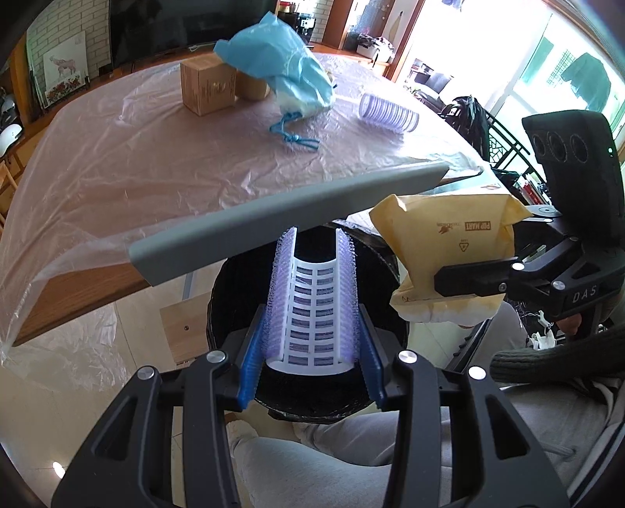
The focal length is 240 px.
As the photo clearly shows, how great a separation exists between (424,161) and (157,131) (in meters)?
0.292

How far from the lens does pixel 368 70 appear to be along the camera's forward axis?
0.431m

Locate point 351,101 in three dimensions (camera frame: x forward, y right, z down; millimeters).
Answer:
(287, 58, -218)

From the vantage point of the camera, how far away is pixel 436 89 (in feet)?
7.833

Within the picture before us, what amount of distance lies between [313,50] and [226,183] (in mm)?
2147

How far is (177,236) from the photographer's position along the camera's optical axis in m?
0.114

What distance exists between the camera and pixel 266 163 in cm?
18.2

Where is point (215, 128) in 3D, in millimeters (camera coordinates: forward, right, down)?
(195, -91, -121)

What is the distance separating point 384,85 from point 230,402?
0.539 m

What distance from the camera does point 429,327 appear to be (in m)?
0.987

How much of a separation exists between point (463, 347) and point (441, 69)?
11.815 feet

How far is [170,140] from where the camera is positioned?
17.6 centimetres

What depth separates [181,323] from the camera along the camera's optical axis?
0.435 m

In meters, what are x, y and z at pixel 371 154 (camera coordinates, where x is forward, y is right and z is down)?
(0.221, 0.062, -0.101)

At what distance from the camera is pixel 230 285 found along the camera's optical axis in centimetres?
25.1

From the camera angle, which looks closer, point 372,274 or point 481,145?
point 372,274

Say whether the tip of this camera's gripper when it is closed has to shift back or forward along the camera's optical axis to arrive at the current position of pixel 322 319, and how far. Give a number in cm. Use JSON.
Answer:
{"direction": "back", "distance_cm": 3.6}

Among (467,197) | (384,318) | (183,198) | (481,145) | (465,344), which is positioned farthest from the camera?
(481,145)

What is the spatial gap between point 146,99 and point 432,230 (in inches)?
14.00

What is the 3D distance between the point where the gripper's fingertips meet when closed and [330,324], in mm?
39

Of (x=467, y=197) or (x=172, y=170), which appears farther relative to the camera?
(x=172, y=170)

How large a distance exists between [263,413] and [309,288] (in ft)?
2.807

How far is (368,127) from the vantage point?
0.829ft

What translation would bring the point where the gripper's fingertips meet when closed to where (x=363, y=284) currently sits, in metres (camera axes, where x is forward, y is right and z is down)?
(0.163, 0.067, 0.002)

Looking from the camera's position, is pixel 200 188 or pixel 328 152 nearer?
pixel 200 188

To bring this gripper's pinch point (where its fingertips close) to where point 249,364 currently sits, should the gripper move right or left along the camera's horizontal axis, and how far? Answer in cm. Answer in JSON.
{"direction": "left", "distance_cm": 2.0}

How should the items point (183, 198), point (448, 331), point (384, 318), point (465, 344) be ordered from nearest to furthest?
point (183, 198), point (384, 318), point (465, 344), point (448, 331)
